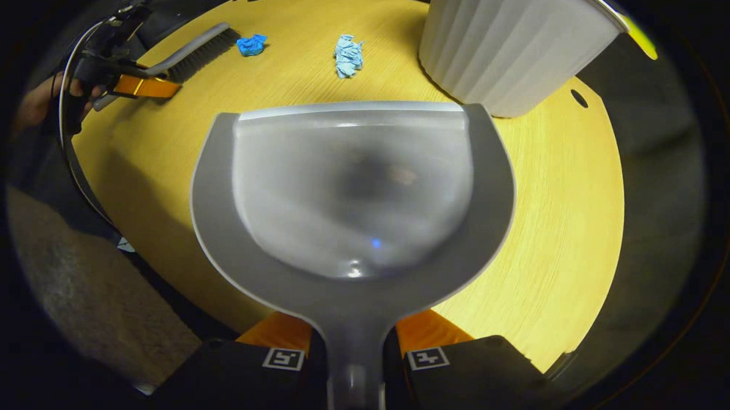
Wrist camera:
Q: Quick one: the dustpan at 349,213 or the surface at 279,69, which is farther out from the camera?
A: the surface at 279,69
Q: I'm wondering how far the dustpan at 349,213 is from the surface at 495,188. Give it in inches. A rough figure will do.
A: 4 inches
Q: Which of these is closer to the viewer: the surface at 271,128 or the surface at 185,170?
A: the surface at 271,128
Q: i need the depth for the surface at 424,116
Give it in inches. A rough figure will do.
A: 6 inches
